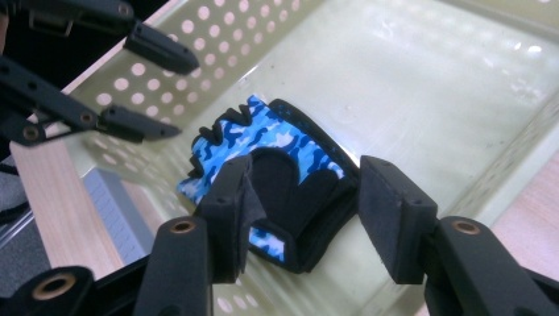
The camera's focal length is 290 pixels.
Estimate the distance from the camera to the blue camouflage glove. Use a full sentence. The camera sees the blue camouflage glove at a depth of 173 mm.
